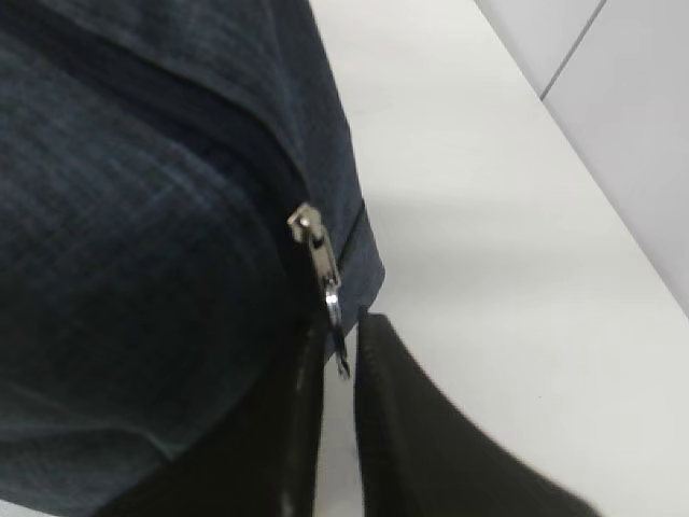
1. Give the depth of the spot at <287, 366> relative to the camera. Answer in cm.
9.2 centimetres.
2. Give the depth of the spot at <422, 475> relative to the camera. Answer in cm.
6.3 centimetres.
3. Give the depth of the spot at <349, 434> relative to the camera. Answer in cm.
25.9 centimetres.
4. Give the depth of the spot at <407, 214> relative to the camera. Answer in cm.
36.7 centimetres.
5. Give the depth of the spot at <618, 498> relative to the camera. Answer in cm.
26.9 centimetres.
6. Give the depth of the spot at <380, 33> relative to the camera. Answer in cm.
51.9 centimetres.
